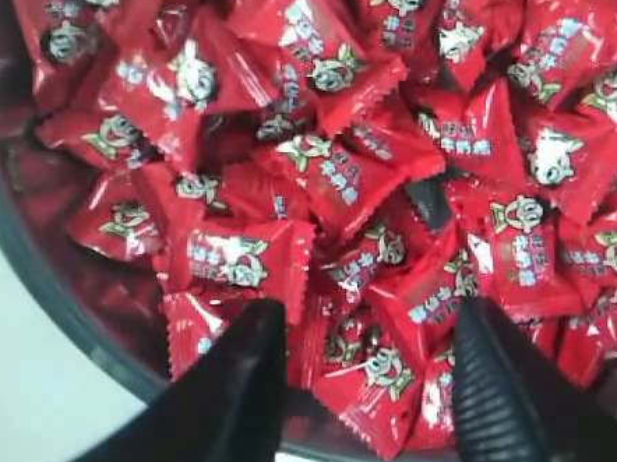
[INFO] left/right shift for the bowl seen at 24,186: 4 inches to the left
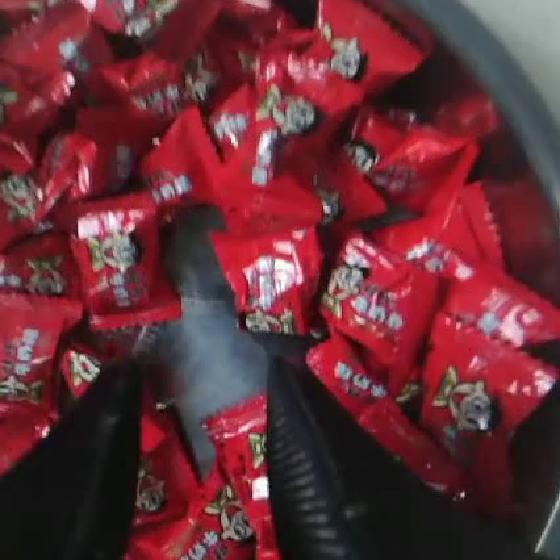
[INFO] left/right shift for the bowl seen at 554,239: 3 inches to the right
